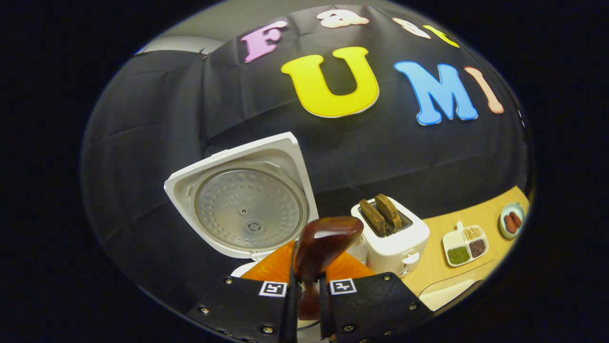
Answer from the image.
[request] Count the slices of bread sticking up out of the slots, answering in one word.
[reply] Two
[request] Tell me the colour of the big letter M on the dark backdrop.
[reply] The letter M is blue.
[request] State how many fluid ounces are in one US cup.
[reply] One US cup contains 8 US fluid ounces.
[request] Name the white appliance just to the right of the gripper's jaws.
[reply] A toaster
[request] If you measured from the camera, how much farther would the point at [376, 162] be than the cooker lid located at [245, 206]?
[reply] 271 mm
